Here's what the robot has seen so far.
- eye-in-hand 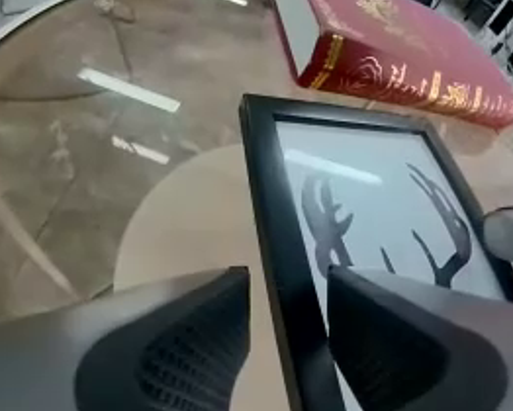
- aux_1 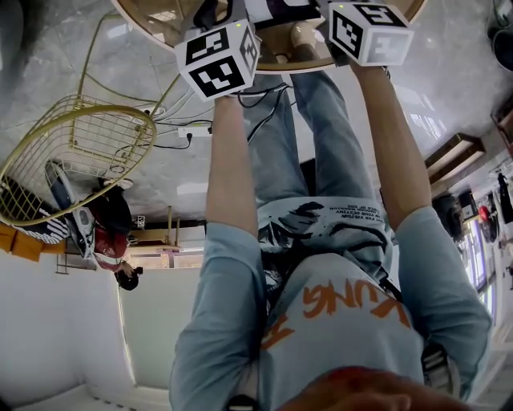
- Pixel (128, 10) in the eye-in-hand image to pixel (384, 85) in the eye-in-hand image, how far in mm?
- 231 mm
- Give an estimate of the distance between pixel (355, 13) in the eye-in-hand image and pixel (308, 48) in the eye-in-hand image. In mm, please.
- 67 mm
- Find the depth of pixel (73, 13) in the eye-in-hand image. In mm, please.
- 182 mm
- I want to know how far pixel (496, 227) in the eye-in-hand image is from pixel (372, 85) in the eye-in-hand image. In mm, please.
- 120 mm
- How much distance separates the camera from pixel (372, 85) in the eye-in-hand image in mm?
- 182 mm
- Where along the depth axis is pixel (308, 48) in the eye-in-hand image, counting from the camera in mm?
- 170 mm
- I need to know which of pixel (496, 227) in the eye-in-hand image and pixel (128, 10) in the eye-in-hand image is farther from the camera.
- pixel (128, 10) in the eye-in-hand image
